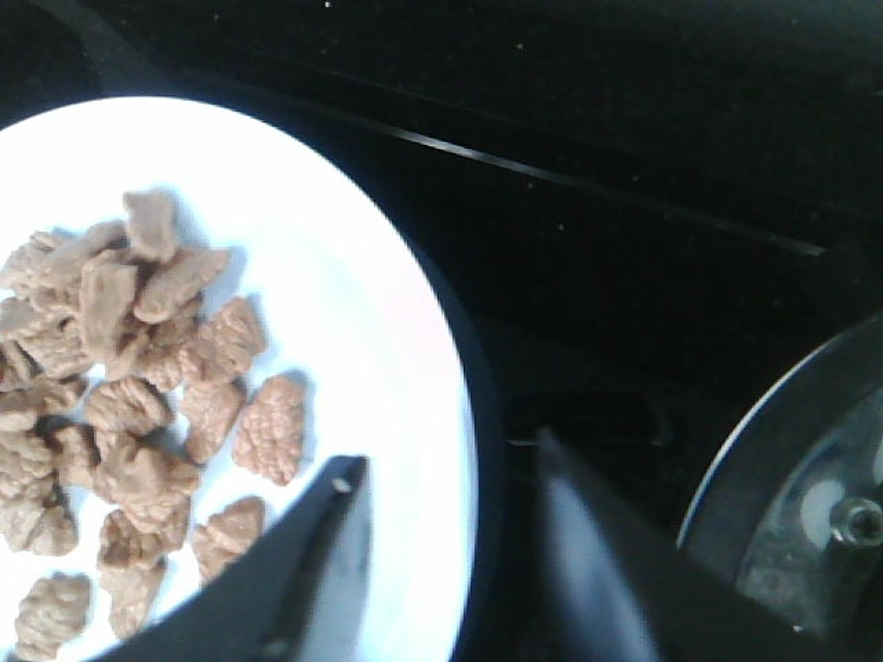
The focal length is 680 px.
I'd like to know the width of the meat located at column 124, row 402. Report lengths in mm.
Approximately 13mm.
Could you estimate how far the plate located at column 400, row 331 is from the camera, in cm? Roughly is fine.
Approximately 14cm.
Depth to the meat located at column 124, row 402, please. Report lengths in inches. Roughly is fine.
Approximately 7in.
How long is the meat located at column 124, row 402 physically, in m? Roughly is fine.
Approximately 0.02m.
